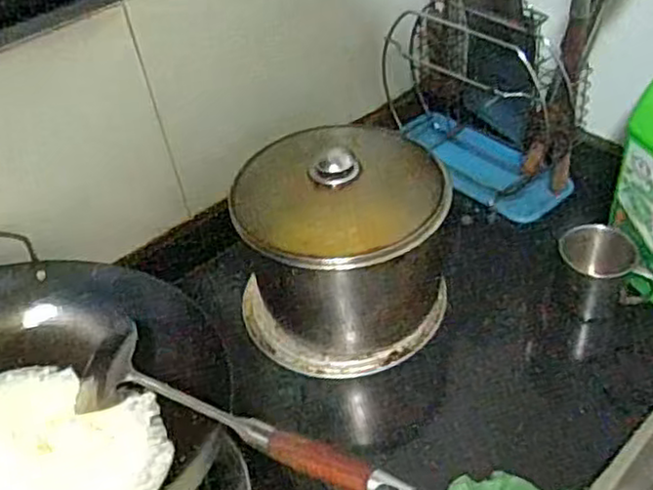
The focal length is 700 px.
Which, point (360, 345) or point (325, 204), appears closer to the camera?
point (325, 204)

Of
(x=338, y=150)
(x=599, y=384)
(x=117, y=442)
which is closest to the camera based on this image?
(x=117, y=442)

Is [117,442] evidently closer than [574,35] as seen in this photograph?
Yes

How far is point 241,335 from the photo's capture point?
0.784 m

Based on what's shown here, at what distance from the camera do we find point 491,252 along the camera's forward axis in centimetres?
91.0

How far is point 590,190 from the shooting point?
89.6 centimetres

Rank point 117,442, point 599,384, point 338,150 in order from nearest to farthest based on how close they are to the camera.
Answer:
1. point 117,442
2. point 338,150
3. point 599,384

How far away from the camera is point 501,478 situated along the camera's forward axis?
2.138 ft

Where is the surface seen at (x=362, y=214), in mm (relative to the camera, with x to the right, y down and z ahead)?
(38, -32, 722)

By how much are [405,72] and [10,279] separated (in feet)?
1.895

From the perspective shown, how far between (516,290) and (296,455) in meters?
0.462

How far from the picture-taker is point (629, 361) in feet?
2.592

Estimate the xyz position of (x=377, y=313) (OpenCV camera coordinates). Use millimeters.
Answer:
(55, 73, 750)

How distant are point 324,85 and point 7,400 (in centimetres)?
55.8

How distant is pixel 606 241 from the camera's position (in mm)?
765

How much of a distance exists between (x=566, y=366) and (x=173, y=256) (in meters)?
0.487

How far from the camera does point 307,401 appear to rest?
30.53 inches

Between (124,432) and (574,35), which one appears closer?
(124,432)

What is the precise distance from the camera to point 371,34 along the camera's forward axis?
0.945 m

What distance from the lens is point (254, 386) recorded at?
77.3 centimetres

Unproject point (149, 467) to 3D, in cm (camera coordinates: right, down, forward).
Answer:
(-15.3, 19.3, 62.0)

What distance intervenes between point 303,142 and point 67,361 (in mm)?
334

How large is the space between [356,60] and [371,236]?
14.23 inches
